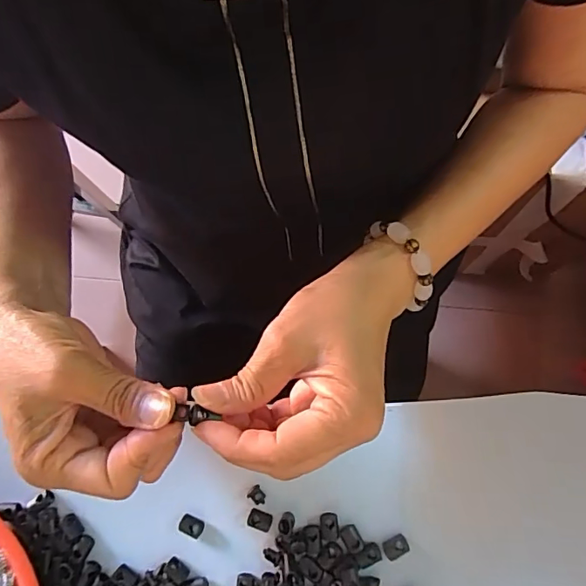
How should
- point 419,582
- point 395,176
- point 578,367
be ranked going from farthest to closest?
point 578,367 > point 395,176 > point 419,582

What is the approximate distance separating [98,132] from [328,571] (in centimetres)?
27.7

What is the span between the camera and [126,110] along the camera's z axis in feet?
0.775

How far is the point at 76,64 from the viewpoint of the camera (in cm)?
21.3

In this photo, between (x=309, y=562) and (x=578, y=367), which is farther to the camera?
(x=578, y=367)

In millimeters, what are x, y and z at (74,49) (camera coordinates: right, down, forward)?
(-92, -103, 208)

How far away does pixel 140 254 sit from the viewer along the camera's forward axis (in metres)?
0.529

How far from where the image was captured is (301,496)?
30.8 centimetres

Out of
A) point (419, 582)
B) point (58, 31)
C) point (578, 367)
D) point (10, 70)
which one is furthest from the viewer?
point (578, 367)

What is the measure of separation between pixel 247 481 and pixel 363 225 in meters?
0.201

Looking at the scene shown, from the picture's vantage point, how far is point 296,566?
29.8cm

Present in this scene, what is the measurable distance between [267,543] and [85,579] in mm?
115

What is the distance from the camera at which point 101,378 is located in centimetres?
23.7

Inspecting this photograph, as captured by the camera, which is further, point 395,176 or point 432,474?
point 395,176

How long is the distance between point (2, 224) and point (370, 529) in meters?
0.295

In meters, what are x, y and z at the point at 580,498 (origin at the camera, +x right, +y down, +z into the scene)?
(0.173, 0.123, 0.296)

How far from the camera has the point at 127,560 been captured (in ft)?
1.021

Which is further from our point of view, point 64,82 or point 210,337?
point 210,337

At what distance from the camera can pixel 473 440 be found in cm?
30.8

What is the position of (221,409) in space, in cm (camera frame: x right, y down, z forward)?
(-3.5, 5.8, 24.4)

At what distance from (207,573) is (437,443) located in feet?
0.537

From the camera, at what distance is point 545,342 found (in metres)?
0.952

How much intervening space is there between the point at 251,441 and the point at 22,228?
207mm
